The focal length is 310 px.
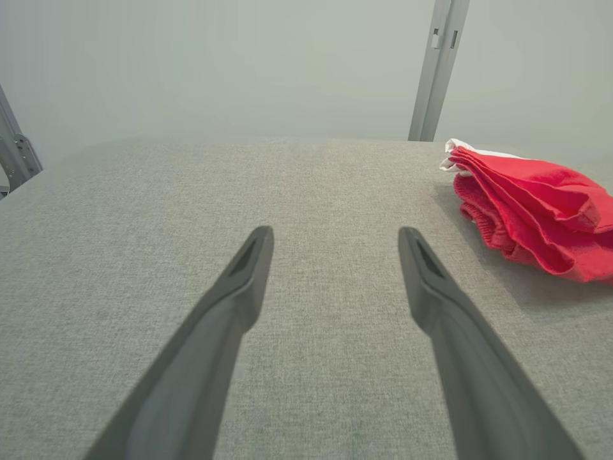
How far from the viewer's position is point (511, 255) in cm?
22.1

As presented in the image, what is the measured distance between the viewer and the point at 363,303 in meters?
0.207

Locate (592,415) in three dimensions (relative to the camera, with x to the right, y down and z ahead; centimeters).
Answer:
(15.4, 10.1, 15.5)

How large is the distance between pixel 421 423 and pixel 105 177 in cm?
35.3

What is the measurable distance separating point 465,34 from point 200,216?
64.9 centimetres

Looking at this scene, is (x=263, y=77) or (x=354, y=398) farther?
(x=263, y=77)

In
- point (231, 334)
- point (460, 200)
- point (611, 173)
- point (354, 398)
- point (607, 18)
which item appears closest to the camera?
point (231, 334)

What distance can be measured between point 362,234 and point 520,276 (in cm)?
12.2

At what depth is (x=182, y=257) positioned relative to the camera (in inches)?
9.34

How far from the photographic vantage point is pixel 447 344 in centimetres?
7.2

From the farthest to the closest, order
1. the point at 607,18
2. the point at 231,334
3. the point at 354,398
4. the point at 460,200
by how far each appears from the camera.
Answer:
the point at 607,18
the point at 460,200
the point at 354,398
the point at 231,334

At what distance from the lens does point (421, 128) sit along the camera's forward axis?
28.79 inches

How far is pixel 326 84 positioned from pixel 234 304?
0.674 meters

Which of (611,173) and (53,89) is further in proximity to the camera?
(53,89)

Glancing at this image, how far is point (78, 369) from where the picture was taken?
175 millimetres

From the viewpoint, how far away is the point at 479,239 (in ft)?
0.838

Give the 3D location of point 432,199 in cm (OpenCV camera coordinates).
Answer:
(12.4, -3.0, 30.0)

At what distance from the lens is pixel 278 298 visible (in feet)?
0.688

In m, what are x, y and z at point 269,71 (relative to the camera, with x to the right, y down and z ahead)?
(-0.075, -0.328, 0.642)

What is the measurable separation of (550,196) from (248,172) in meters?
0.271

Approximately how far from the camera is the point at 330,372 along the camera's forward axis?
0.575 ft

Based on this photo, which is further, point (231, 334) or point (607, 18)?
point (607, 18)

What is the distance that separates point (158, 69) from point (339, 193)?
1.779 feet
